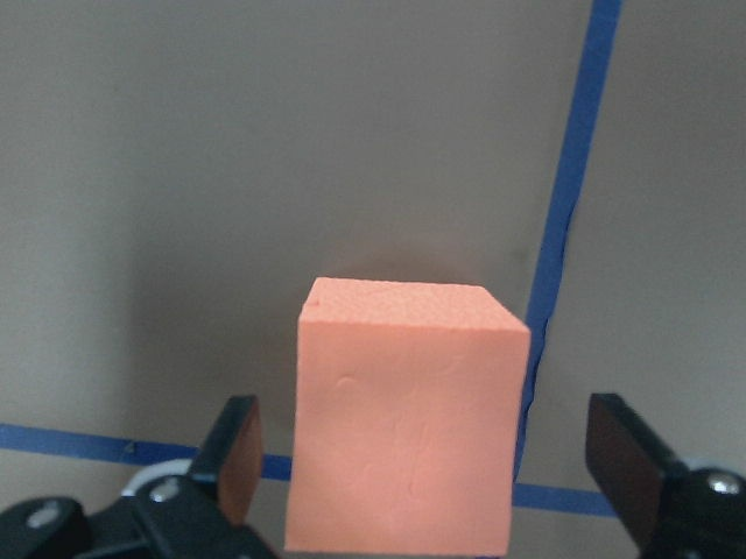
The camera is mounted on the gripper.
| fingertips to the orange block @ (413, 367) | 1.1 in |
